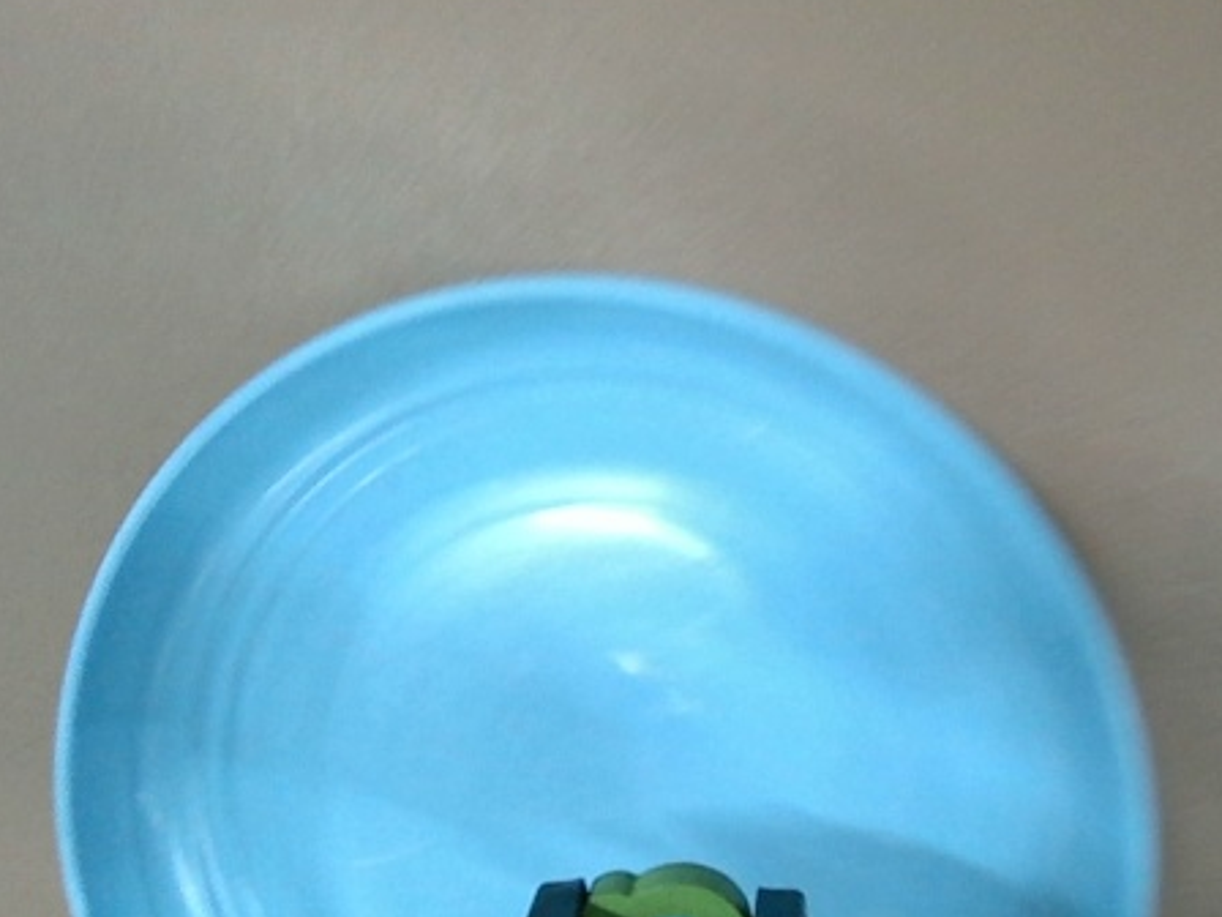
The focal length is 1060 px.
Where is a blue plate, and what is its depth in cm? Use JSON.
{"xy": [552, 577], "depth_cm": 20.2}
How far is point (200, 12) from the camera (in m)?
0.200
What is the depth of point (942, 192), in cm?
18.9
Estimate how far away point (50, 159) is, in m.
0.207
